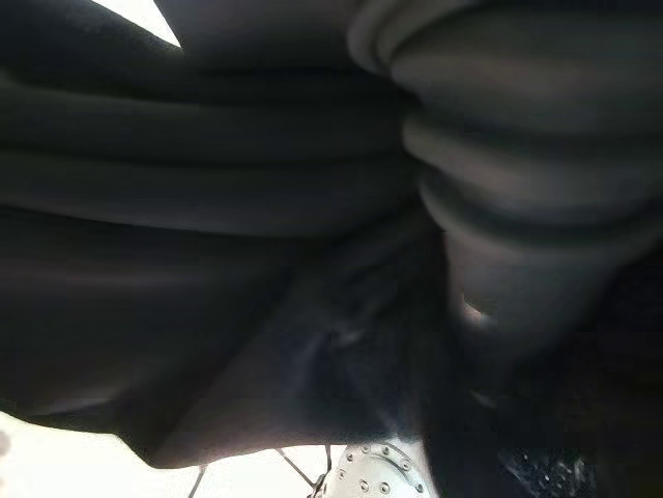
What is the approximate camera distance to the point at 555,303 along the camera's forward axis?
6.5cm

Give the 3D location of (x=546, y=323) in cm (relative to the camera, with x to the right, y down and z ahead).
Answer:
(4.3, 1.2, 6.8)

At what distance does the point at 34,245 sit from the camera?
0.253 feet

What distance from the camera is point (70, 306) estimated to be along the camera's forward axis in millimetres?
86

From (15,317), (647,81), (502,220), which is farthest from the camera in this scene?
(15,317)

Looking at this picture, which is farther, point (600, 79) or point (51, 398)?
point (51, 398)

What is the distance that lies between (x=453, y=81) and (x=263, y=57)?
4.0 centimetres

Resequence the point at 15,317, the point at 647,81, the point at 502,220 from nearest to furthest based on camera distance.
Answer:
1. the point at 647,81
2. the point at 502,220
3. the point at 15,317

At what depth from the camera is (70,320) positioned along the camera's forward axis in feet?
0.294

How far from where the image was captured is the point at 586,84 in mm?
42

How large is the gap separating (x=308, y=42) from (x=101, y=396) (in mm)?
105

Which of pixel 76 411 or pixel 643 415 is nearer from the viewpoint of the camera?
pixel 643 415

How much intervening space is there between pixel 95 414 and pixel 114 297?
1.35 inches

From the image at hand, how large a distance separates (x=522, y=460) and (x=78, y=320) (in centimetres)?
11.5

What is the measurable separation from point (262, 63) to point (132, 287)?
0.063 meters

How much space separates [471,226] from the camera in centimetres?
6.3

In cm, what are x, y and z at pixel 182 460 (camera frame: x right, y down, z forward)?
(-4.5, 5.5, 9.4)

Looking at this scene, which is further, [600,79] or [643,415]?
[643,415]

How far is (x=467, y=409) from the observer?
0.245 ft

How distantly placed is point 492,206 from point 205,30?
64 mm

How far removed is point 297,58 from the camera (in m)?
0.067

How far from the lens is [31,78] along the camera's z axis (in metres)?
0.077

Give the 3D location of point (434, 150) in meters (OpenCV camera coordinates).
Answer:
(0.018, -0.022, 0.063)
